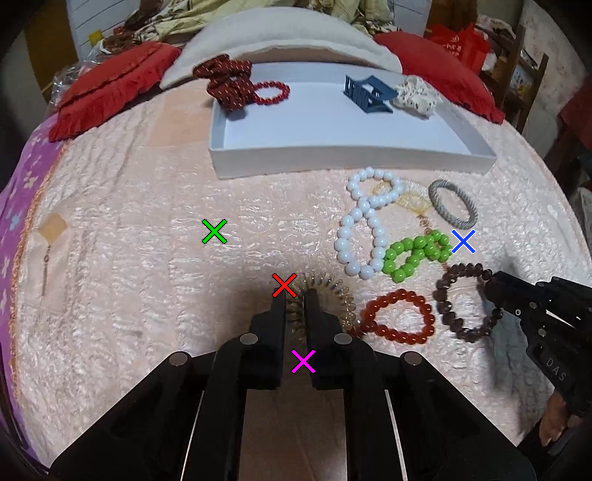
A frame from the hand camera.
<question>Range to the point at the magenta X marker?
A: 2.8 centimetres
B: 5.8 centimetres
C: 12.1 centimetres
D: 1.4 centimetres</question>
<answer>C: 12.1 centimetres</answer>
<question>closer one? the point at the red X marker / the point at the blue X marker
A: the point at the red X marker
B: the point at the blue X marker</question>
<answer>A: the point at the red X marker</answer>
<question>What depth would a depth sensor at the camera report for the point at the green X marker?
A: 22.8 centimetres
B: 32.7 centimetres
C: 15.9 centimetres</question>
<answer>C: 15.9 centimetres</answer>
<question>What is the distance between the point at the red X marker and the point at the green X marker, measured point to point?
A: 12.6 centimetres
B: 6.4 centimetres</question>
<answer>B: 6.4 centimetres</answer>
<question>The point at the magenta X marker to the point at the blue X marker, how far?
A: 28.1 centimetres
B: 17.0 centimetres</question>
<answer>B: 17.0 centimetres</answer>
